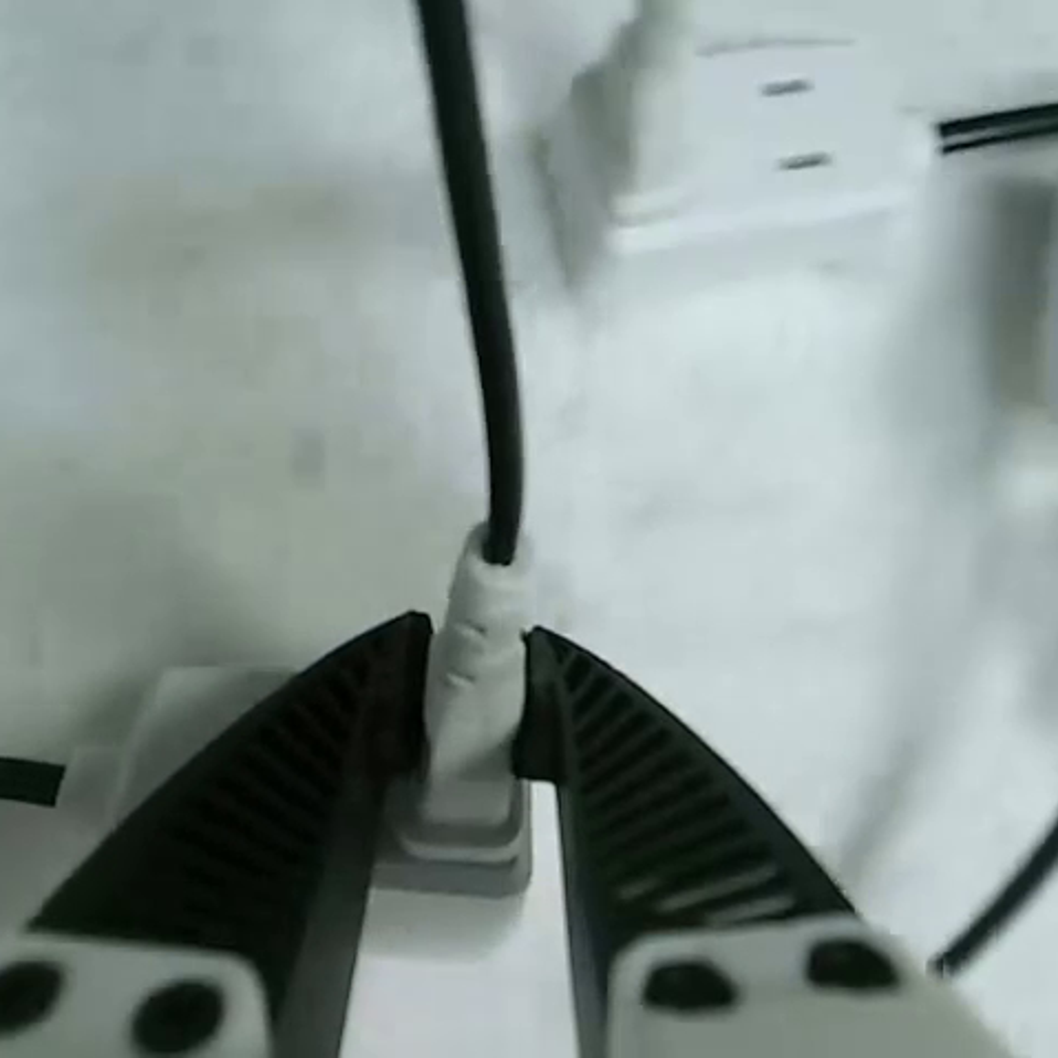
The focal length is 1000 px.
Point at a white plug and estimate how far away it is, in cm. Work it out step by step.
Pixel: (701, 162)
Endpoints: (545, 162), (900, 106)
Size in the image = √((900 - 545)² + (162 - 106)²) = 359 px
Actual size ≈ 5.9 cm
Depth = focal length · actual size / size in the image = 1000 · 5.9 / 359 = 16.4 cm
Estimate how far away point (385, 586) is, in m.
0.147
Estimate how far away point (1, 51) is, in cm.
15.9
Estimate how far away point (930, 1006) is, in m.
0.074
